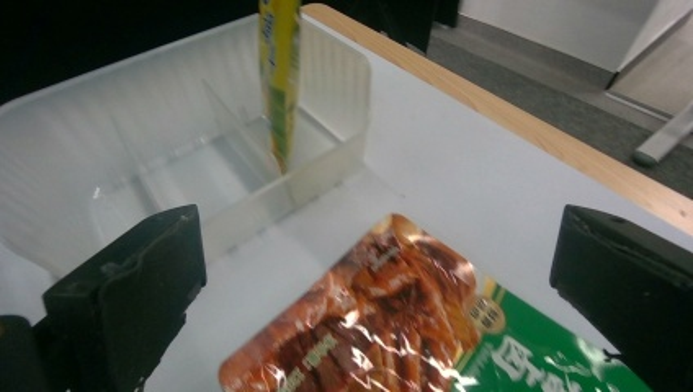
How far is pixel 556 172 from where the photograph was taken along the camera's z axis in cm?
29.8

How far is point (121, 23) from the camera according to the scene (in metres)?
1.05

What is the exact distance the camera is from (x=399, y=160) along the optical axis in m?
0.31

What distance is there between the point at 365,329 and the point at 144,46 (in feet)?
4.12

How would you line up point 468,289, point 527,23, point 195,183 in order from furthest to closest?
point 527,23
point 195,183
point 468,289

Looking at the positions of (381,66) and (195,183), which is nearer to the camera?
(195,183)

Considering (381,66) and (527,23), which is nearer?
(381,66)

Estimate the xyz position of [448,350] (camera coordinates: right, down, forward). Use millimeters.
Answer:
(59, 88, 201)

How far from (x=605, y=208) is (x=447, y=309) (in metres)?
0.16

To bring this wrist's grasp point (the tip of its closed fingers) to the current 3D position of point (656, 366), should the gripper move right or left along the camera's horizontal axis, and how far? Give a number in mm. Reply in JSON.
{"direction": "right", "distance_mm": 46}

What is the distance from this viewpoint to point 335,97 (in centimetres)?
30.9

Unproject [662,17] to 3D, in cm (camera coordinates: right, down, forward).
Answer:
(114.1, -64.3, 127.5)

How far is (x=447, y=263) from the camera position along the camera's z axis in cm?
23.9

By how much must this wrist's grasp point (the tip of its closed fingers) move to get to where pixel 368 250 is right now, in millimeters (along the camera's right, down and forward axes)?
(7, 32, 139)

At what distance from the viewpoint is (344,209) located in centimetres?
28.3

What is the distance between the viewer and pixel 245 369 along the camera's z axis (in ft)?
0.67

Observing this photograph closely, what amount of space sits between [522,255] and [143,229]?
0.807 ft

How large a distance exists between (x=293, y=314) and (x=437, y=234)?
4.65 inches

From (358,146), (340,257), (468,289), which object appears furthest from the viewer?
(358,146)

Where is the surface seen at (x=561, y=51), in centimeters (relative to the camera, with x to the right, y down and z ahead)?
(88.2, -59.0, 144.2)

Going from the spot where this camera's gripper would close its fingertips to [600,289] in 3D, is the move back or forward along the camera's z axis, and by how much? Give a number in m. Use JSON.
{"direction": "back", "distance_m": 0.040}

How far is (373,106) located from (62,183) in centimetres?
27.6

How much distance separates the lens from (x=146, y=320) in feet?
0.21

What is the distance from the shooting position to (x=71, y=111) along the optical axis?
10.26 inches

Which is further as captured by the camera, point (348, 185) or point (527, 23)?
point (527, 23)

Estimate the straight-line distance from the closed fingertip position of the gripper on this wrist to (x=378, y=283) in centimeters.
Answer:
13.1
